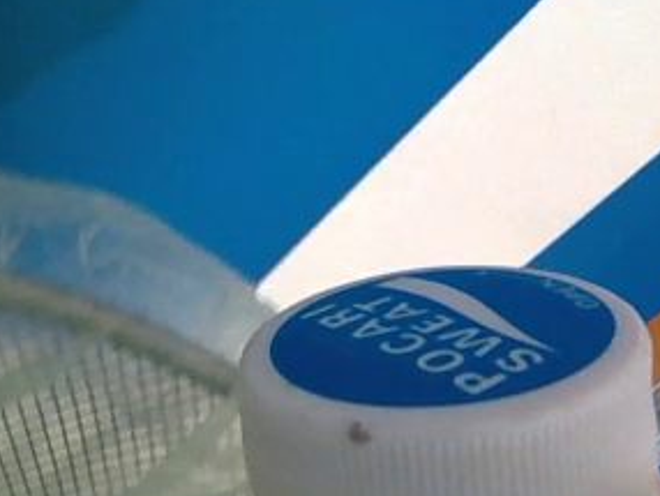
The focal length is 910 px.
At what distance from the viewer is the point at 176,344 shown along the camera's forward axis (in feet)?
0.594

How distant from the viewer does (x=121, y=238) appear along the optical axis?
0.185 meters

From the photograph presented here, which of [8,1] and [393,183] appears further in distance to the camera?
[393,183]

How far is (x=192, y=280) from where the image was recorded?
189 millimetres

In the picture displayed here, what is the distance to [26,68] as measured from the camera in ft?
0.872

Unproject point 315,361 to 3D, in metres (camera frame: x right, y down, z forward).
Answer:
(-0.001, 0.008, 0.067)

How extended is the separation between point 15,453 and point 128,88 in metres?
0.129

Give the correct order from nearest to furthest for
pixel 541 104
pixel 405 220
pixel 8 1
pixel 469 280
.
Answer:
pixel 469 280
pixel 8 1
pixel 541 104
pixel 405 220

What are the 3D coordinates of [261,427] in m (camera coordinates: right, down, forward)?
(-0.005, 0.013, 0.064)

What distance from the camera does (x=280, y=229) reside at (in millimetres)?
355

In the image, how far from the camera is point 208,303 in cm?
18.8

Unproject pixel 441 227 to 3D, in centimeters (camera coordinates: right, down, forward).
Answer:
(4.8, -0.9, 38.7)

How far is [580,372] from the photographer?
0.196ft

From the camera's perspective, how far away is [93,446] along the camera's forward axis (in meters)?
0.185

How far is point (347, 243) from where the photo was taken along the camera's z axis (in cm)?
37.5

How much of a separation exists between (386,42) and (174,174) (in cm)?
8.2

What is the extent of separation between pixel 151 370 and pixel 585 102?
0.753 feet

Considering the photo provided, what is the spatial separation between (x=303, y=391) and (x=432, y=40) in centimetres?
25.3

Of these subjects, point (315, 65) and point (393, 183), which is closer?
point (315, 65)

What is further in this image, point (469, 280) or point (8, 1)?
point (8, 1)

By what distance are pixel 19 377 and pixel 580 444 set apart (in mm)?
138

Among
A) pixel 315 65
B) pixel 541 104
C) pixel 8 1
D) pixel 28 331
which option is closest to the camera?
pixel 28 331

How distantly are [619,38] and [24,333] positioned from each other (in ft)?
0.791
